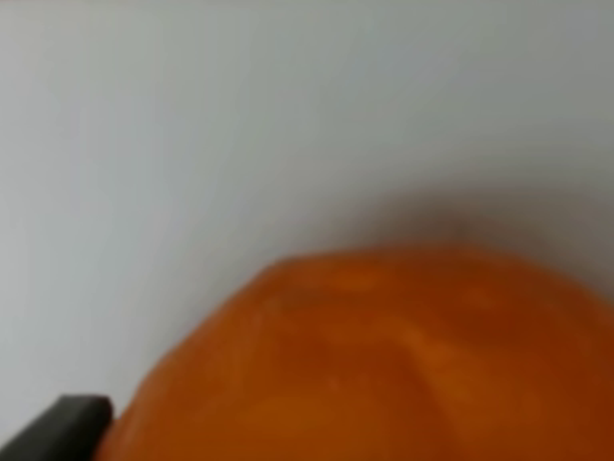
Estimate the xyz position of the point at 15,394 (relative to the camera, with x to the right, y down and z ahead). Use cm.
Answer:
(-4.3, 2.4, 15.1)

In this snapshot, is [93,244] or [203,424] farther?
[93,244]

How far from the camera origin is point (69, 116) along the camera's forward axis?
14.5 cm

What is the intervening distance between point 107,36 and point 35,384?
53 mm

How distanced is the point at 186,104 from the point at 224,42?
11mm

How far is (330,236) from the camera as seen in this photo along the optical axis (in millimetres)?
142

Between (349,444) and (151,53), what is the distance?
7.6 cm

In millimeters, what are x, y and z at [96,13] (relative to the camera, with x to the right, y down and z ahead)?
(-30, -31, 143)

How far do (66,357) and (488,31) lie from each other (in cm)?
7.8

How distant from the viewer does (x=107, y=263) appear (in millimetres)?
147

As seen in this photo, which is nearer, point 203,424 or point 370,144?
point 203,424

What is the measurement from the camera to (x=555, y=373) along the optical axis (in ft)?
0.299

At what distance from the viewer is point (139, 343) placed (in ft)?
0.483

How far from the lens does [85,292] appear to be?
0.148m

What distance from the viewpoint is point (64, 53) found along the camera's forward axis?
0.473ft

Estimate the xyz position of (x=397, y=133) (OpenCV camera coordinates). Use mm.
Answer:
(13, -14, 139)

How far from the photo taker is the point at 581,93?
134 mm

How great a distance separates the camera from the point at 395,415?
0.088m

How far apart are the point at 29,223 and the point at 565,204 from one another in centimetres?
7.8

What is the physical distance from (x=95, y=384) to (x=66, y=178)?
0.031 m
